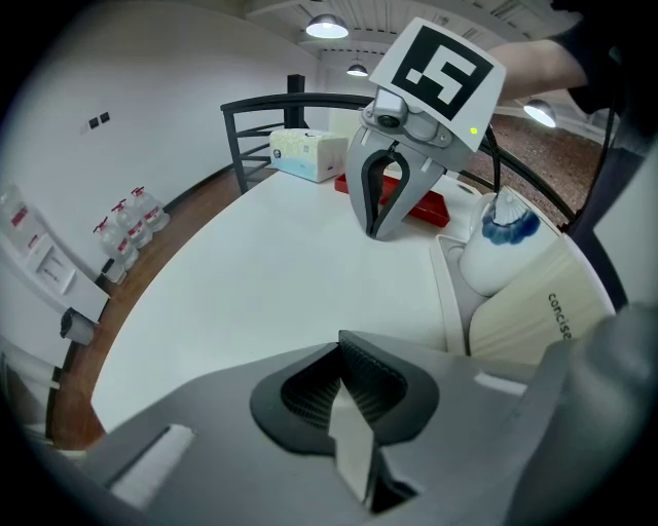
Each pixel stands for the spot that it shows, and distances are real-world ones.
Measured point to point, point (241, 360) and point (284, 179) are 0.270 metres apart.
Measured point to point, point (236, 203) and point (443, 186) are 0.452 metres apart.
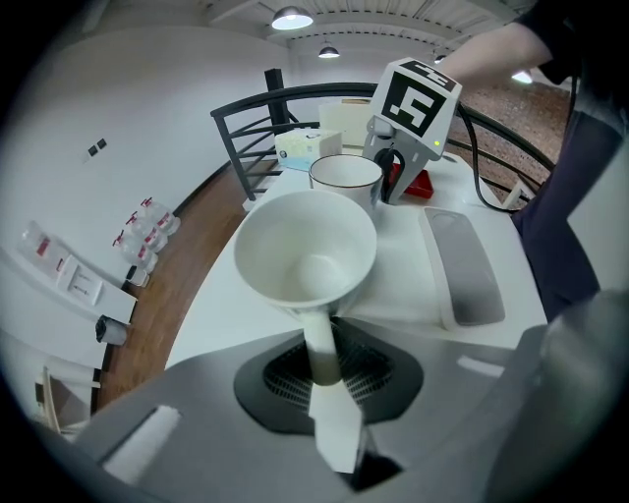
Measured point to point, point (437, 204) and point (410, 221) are 0.092 metres apart.
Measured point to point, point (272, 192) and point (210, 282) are 0.194 metres apart.
